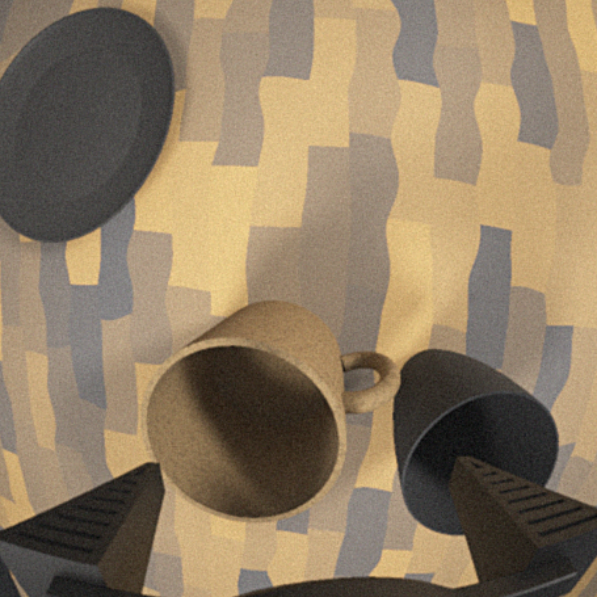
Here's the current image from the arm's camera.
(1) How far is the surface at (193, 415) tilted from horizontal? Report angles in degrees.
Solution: 90
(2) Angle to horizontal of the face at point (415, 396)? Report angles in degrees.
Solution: 86
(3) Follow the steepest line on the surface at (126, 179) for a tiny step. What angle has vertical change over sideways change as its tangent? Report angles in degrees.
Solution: 23
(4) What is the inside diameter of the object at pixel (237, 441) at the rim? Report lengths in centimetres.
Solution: 8.3
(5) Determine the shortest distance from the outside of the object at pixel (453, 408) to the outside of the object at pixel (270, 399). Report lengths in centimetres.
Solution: 0.6
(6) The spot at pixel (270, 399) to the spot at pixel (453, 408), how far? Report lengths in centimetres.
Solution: 14.2
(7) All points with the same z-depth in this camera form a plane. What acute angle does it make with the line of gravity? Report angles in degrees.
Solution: 80
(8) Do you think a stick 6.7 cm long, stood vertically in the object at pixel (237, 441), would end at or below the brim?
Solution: Yes
